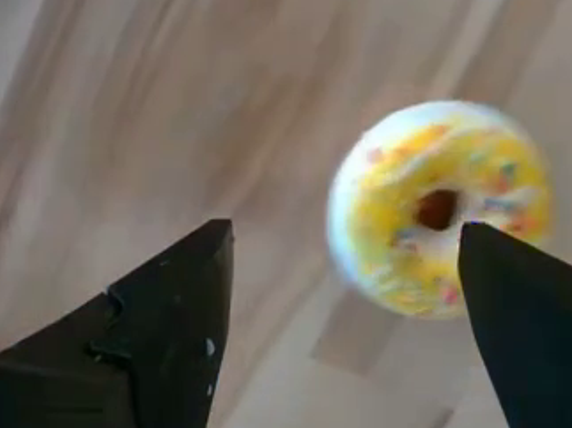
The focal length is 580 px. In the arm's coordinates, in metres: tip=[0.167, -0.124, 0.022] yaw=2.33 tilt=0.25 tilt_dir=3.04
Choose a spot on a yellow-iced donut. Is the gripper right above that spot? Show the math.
Yellow-iced donut: at (443, 204)
Where the gripper would land: (312, 194)
Error right in the image ≈ 0.028 m
Error up in the image ≈ 0.001 m
Image right, in the arm's axes = (cos(yaw), sin(yaw)) = (cos(2.33), sin(2.33)) = (-0.688, 0.725)
Image up, in the arm's axes = (-sin(yaw), cos(yaw)) = (-0.725, -0.688)
Move = error right * image right + error up * image up = 0.028 * (-0.688, 0.725) + 0.001 * (-0.725, -0.688) = (-0.020, 0.020) m
New position = tip + move = (0.167, -0.124) + (-0.020, 0.020) = (0.147, -0.104) m
Length of the move = sqrt((-0.020)^2 + 0.020^2) = 0.028 m
Lined up (within 0.02 m)? 0.028 >= 0.02, so no
